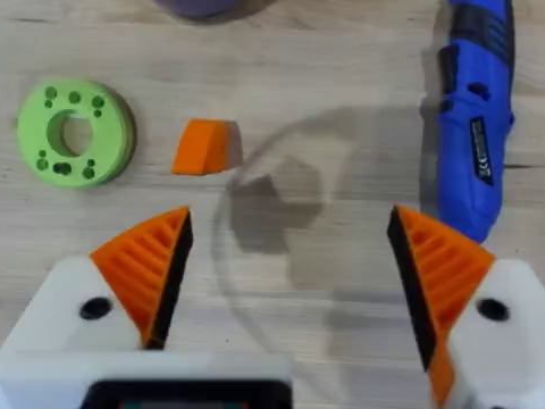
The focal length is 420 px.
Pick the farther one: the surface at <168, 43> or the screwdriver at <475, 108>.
surface at <168, 43>

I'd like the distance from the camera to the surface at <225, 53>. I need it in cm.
34.4

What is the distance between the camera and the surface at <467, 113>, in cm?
30.0

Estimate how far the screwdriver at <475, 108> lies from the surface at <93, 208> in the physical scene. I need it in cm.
31.8

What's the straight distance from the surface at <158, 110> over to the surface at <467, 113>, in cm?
24.5

